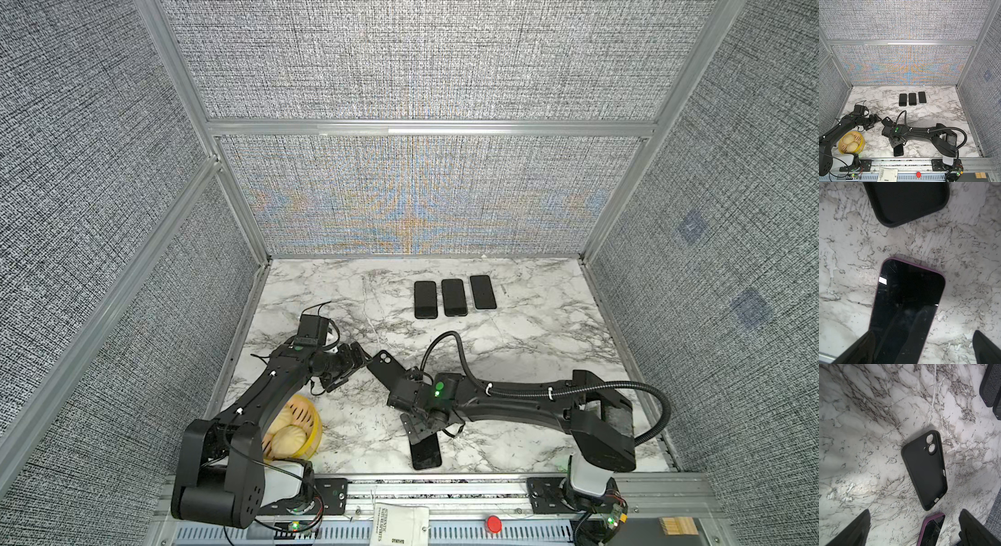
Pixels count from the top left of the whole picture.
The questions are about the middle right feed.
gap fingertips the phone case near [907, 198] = 123 mm.
